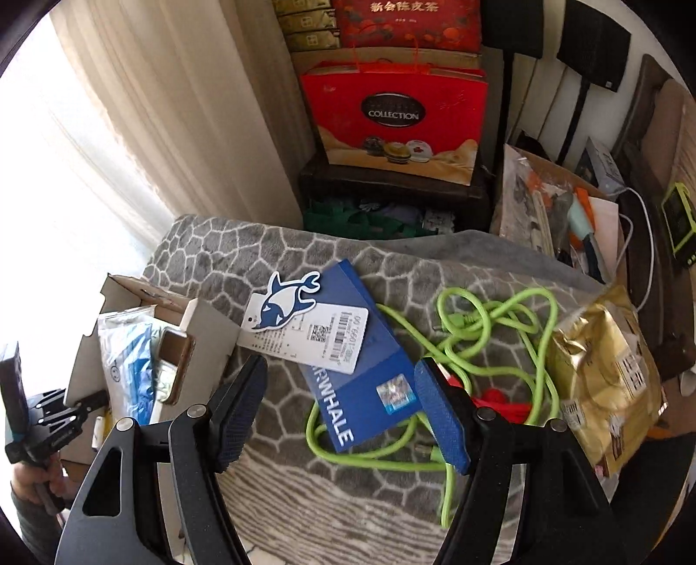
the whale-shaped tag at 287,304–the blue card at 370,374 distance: 0.09 m.
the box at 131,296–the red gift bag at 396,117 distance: 0.50 m.
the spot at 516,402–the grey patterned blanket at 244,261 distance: 0.27 m.
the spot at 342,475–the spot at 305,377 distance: 0.08 m.
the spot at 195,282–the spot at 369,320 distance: 0.19 m.
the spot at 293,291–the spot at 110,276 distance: 0.22 m.
